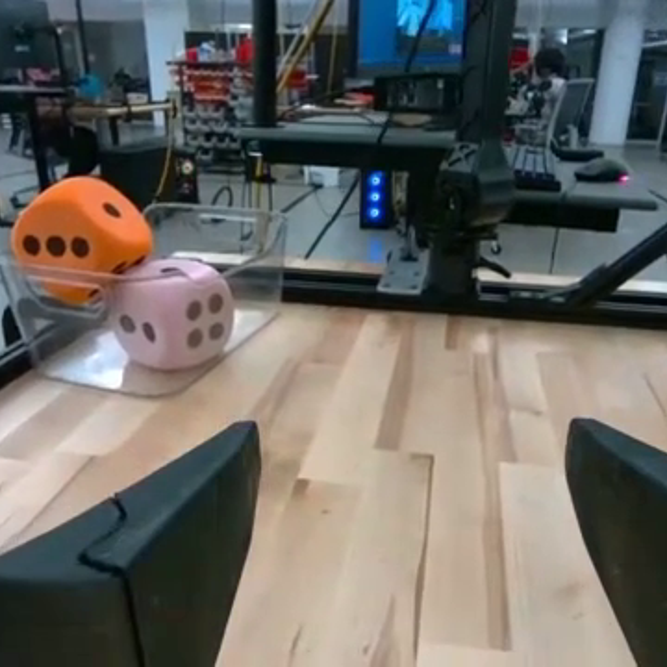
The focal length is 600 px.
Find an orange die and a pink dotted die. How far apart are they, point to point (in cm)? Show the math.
Orange die: at (82, 232), depth ~ 47.8 cm
Pink dotted die: at (175, 312), depth ~ 50.2 cm
Difference in the image plane ~ 9.2 cm
Depth difference = 50.2 - 47.8 = 2.4 cm
Total distance = sqrt(difference in the image plane**2 + depth difference**2) = sqrt(9.2**2 + 2.4**2) = 9.5 cm
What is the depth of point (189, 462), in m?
0.087
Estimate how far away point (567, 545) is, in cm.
34.1
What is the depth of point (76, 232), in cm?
47.8
